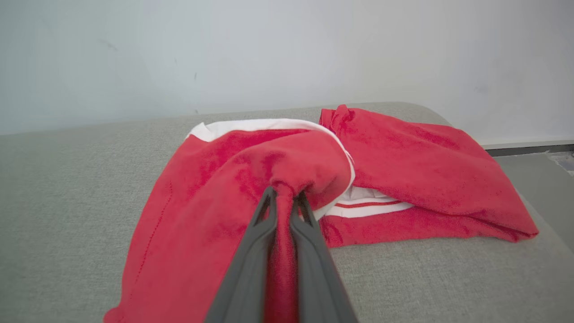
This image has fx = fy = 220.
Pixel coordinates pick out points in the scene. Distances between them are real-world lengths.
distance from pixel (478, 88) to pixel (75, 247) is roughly 33 in
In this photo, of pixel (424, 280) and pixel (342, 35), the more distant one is pixel (342, 35).
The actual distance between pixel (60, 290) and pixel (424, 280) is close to 12 in.
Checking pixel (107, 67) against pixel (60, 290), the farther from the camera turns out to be pixel (107, 67).
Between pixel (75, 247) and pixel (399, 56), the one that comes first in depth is pixel (75, 247).
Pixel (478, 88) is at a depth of 21 in.
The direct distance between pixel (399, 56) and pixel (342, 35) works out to 6 in.
